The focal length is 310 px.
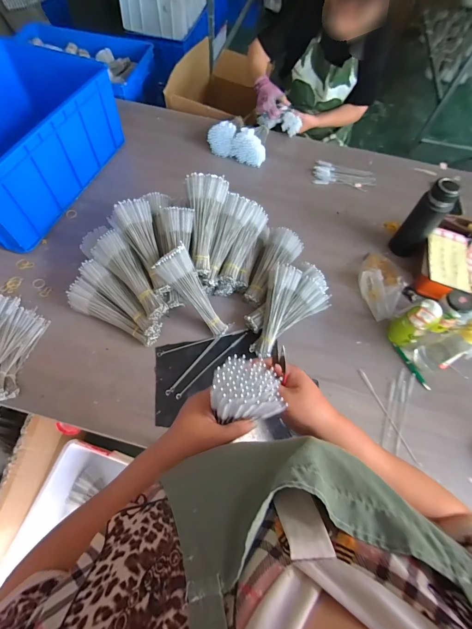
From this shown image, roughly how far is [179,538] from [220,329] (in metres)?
0.567

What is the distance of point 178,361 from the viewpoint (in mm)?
764

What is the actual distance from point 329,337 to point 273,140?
811 mm

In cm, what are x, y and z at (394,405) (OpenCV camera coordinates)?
(38.5, 22.1, 75.2)

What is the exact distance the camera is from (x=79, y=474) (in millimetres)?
1190

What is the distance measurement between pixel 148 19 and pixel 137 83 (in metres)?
0.913

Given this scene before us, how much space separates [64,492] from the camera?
111.2 centimetres

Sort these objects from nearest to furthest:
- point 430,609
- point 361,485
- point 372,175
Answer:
point 430,609 → point 361,485 → point 372,175

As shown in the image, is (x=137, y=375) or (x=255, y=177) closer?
(x=137, y=375)

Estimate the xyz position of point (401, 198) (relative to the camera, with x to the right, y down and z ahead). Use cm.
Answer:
(53.5, -37.5, 100.2)

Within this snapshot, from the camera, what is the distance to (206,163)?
1.124m

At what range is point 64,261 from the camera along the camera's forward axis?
0.895 m

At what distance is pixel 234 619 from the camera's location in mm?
174

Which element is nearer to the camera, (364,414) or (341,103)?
(364,414)

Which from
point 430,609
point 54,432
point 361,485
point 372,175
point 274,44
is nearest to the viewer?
point 430,609

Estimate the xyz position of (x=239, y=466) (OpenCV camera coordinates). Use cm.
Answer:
(0.3, 14.0, 28.5)

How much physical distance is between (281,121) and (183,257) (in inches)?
32.02

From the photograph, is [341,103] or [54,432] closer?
[54,432]

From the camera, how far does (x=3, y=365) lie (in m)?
0.715

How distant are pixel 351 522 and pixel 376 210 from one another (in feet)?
3.315

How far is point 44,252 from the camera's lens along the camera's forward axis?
0.906 meters

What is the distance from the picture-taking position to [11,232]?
82.3 centimetres
